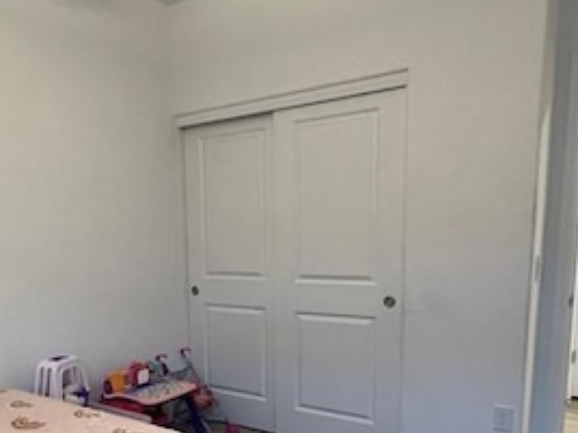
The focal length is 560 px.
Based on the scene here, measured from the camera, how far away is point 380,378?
3026 mm

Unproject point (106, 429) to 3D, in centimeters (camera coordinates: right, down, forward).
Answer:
(-67, 78, 186)

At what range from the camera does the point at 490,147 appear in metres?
2.79

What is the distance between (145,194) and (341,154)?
1.19 metres

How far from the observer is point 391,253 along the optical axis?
3014mm

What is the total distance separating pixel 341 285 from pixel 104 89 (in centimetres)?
173

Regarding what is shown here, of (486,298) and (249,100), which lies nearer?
(486,298)

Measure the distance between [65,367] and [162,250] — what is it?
1.12m

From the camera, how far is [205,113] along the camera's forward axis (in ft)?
11.6

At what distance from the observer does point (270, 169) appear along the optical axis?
3409mm

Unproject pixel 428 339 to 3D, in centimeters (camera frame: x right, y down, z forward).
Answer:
(66, 63, 289)

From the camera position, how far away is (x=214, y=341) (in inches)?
141

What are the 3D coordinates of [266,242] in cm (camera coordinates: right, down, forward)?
(-17, 17, 340)

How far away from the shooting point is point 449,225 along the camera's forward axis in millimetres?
2866

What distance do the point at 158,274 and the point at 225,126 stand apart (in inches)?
39.7

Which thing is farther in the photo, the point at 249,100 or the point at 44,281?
the point at 249,100

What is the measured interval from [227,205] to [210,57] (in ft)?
2.90

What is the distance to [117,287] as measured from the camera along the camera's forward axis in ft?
10.4

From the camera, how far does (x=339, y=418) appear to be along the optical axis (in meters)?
3.13

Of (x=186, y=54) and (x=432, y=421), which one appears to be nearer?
(x=432, y=421)

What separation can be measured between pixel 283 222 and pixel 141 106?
1.13 m
